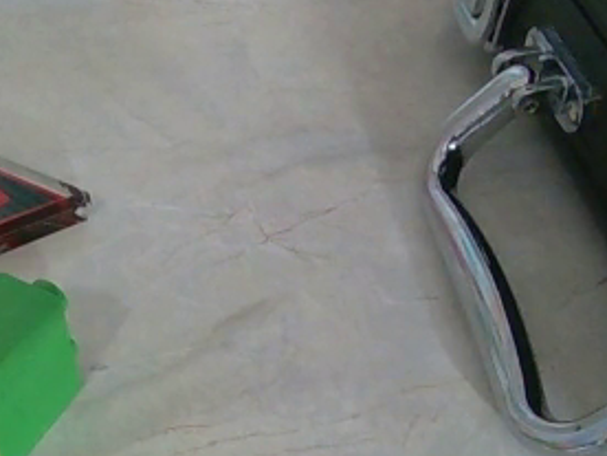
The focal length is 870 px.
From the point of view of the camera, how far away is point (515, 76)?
23.5 centimetres

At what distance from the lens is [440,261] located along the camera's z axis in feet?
0.761

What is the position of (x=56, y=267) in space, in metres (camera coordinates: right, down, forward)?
(-0.065, 0.010, 0.223)

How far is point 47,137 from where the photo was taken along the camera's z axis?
263mm

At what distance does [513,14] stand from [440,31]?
0.153 feet

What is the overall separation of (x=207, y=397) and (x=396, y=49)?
15.1 centimetres

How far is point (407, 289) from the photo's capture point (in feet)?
0.736

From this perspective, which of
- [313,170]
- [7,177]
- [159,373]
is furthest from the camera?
[313,170]

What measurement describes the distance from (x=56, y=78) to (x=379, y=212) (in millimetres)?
119

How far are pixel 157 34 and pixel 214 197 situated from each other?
87mm

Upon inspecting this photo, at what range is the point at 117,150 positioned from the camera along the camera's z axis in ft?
0.849

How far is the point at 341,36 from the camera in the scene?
30.6cm

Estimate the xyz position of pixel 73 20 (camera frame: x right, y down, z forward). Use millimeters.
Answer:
(-82, -74, 311)

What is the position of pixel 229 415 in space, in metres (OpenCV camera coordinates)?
(-0.016, 0.042, 0.193)

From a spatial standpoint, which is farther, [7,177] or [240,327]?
[7,177]

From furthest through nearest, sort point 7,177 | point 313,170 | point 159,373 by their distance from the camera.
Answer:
point 313,170, point 7,177, point 159,373

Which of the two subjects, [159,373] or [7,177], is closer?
[159,373]

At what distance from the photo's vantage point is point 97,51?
0.297 meters

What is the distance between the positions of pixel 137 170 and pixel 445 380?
108 mm

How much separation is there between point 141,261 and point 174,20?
0.384 feet

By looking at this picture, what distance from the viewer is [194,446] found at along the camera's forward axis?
0.611ft

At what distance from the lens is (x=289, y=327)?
0.213m
